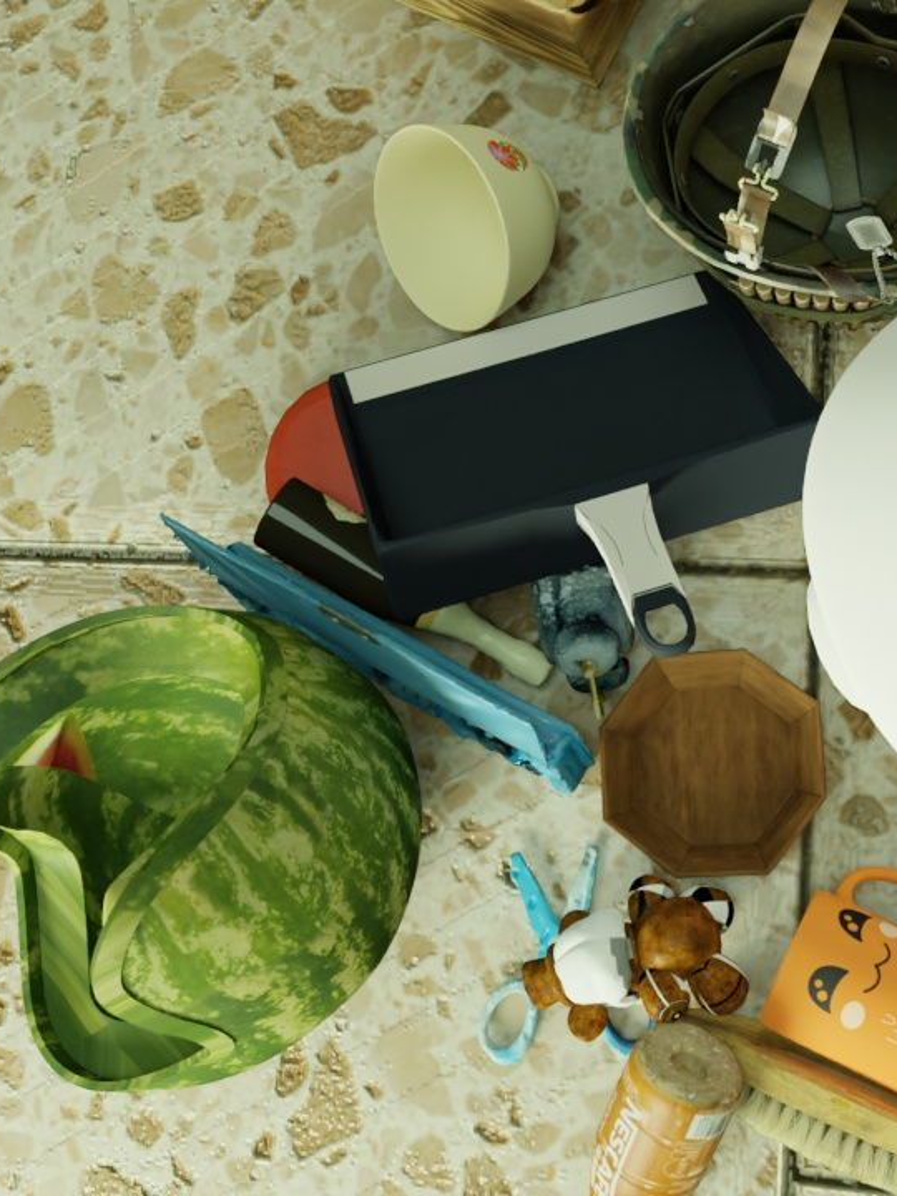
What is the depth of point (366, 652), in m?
0.81
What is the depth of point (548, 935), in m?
0.86
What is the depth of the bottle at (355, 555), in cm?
87.6
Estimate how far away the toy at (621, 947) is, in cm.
82.4
